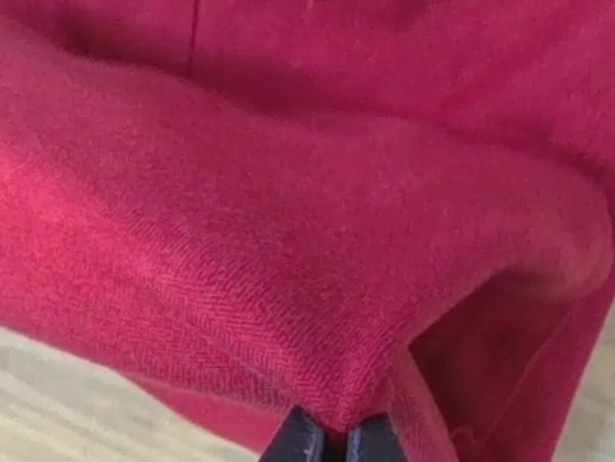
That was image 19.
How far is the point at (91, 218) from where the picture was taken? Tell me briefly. The camera is 16.6 centimeters from the point at (91, 218).
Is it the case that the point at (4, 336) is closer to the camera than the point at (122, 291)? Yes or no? no
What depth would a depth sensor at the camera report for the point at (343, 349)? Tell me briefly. Approximately 13.9 centimeters.
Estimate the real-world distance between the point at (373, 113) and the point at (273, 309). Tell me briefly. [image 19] About 17.3 centimeters apart.
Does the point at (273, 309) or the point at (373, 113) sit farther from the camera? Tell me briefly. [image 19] The farther one is the point at (373, 113).
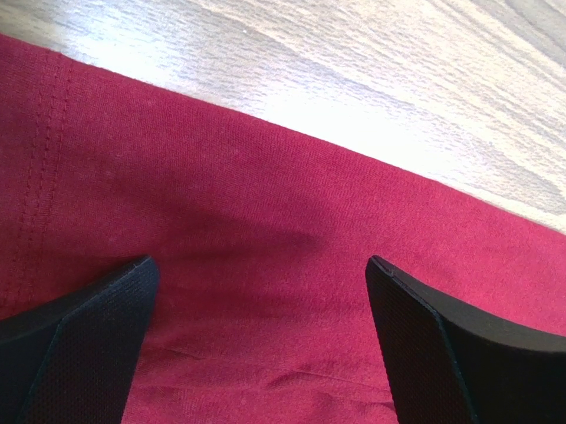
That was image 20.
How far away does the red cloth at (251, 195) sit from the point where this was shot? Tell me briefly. Maybe 15.5 centimeters.
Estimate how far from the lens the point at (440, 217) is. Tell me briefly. 19.5 centimeters, roughly.
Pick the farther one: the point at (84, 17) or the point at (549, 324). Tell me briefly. The point at (549, 324), it's more distant.
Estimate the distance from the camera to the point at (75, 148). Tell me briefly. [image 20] That's 13.0 centimeters.
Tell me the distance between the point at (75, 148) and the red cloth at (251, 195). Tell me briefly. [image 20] About 6.6 centimeters, straight-line.
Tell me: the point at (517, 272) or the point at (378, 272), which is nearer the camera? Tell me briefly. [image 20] Going with the point at (378, 272).
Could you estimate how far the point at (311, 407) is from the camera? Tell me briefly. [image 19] It's 13.5 centimeters away.
